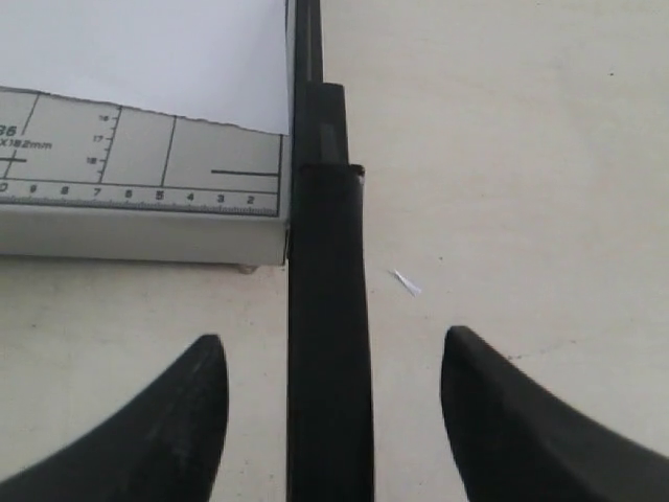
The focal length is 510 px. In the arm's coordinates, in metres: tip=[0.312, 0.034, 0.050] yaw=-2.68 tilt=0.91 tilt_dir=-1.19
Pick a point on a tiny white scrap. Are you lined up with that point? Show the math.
Tiny white scrap: at (414, 290)
Where the gripper would land if it went straight down: (339, 373)
Gap right in the image ≈ 0.041 m
Gap up in the image ≈ 0.056 m
Image right, in the arm's axes = (cos(yaw), sin(yaw)) = (cos(-2.68), sin(-2.68)) = (-0.895, -0.445)
Image up, in the arm's axes = (-sin(yaw), cos(yaw)) = (0.445, -0.895)
Move = gap right * image right + gap up * image up = 0.041 * (-0.895, -0.445) + 0.056 * (0.445, -0.895) = (-0.012, -0.068) m
New position = tip + move = (0.312, 0.034) + (-0.012, -0.068) = (0.300, -0.034) m
Distance to move = sqrt((-0.012)^2 + (-0.068)^2) = 0.069 m
Lined up (within 0.02 m)? 0.069 >= 0.02, so no
